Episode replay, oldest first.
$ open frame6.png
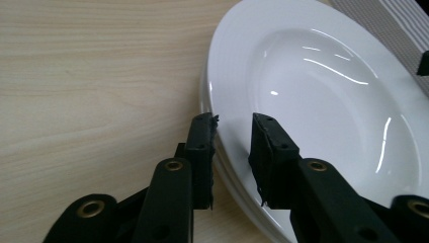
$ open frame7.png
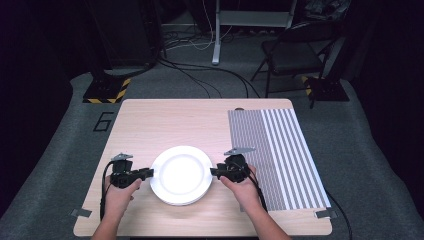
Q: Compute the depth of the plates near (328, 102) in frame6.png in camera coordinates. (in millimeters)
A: about 209 millimeters
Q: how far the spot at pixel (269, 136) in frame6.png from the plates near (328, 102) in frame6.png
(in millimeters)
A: about 155 millimeters
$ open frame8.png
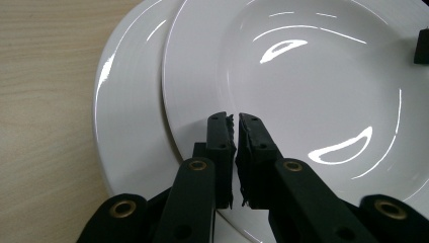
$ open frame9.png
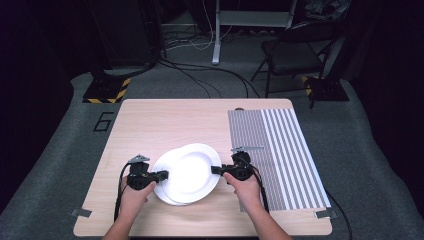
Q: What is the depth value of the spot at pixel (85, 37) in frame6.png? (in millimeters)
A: about 166 millimeters
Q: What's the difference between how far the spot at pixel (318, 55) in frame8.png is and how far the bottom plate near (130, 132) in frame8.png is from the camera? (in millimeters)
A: about 89 millimeters
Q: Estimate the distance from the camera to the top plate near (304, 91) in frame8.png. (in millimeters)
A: about 167 millimeters
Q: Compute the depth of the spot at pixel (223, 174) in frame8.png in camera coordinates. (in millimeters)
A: about 78 millimeters
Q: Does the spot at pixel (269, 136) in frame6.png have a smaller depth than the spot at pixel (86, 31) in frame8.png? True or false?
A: true
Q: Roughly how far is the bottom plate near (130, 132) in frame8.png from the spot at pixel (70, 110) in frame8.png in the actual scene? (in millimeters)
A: about 66 millimeters
